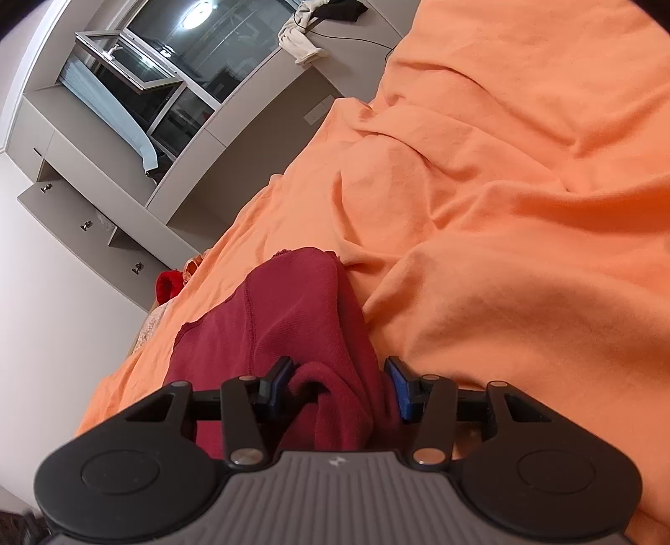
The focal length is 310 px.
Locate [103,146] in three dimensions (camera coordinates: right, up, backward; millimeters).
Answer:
(-1645, 1040, -1516)

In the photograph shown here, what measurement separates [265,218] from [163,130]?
227.4 centimetres

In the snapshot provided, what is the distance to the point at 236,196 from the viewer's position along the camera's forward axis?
7.099 feet

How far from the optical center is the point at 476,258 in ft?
0.385

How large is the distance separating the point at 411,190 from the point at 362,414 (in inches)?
6.63

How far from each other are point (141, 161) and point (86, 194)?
1.558ft

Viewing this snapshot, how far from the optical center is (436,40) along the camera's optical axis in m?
0.227

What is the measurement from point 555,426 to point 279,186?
0.542m

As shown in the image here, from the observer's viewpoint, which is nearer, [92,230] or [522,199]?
[522,199]

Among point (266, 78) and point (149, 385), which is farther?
point (266, 78)

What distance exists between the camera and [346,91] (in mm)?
1317

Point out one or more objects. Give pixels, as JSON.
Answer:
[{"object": "garment", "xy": [293, 310]}, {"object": "rumpled orange sheet", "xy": [503, 252]}]

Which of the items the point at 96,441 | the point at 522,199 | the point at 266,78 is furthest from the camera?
the point at 266,78

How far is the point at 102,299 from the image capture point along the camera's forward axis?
1.627 m

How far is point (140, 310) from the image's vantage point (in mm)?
1848

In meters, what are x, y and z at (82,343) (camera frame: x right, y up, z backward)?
(-1.548, -0.291, -1.390)

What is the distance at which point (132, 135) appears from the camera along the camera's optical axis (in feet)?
5.328

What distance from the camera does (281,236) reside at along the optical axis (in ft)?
1.158
